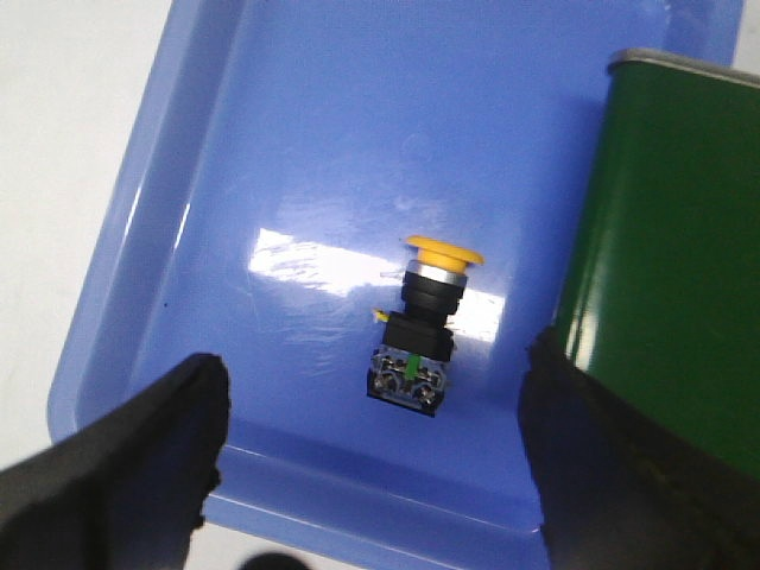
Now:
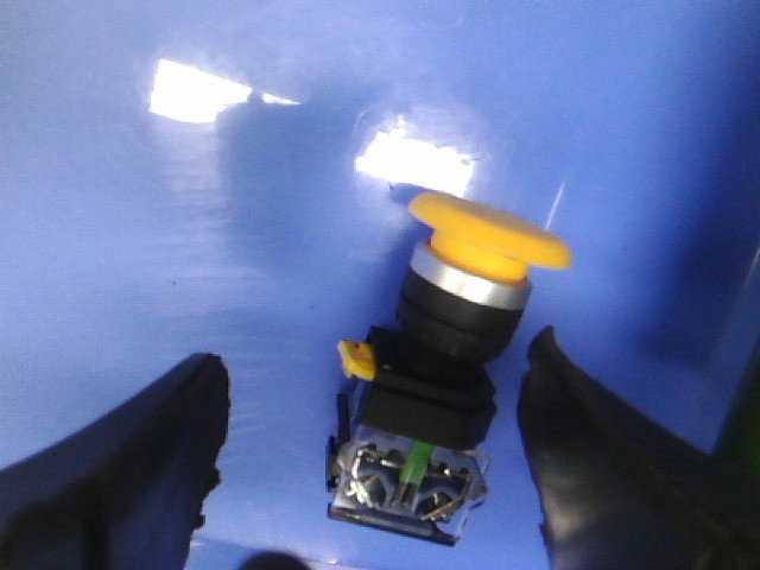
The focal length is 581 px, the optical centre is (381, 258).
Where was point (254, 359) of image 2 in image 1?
[330, 332]
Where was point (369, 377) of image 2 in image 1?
[386, 320]
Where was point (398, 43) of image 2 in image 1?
[400, 171]
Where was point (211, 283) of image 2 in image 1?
[309, 291]
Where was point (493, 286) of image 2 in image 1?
[446, 273]
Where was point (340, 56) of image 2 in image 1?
[372, 178]
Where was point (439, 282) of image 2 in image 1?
[420, 272]
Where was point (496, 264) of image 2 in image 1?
[444, 261]
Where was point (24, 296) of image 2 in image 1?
[218, 299]
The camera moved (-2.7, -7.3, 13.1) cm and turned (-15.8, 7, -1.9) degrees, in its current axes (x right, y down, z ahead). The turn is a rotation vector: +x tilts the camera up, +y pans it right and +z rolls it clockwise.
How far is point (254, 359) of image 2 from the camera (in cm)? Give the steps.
In image 1: (330, 332)
Lens distortion: small
With the camera's turn undone = (330, 332) rotated by (15.8, -7, 1.9) degrees = (257, 167)
Shift in y = 167 − 359 = -192 px
Pixels from centre = 167 − 258 = -91 px
Depth = (focal length × move down − pixels from centre × move ahead) ÷ shift = (581 × (-7.3) − (-91) × 13.1) ÷ (-192) = (-4241.3 − (-1192.1)) ÷ (-192) = -3049.2 ÷ (-192) = 15.9 cm
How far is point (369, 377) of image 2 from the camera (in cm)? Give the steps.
In image 1: (386, 320)
Lens distortion: small
With the camera's turn undone = (386, 320) rotated by (15.8, -7, 1.9) degrees = (315, 157)
Shift in y = 157 − 377 = -220 px
Pixels from centre = 157 − 258 = -101 px
Depth = (focal length × move down − pixels from centre × move ahead) ÷ shift = (581 × (-7.3) − (-101) × 13.1) ÷ (-220) = (-4241.3 − (-1323.1)) ÷ (-220) = -2918.2 ÷ (-220) = 13.3 cm
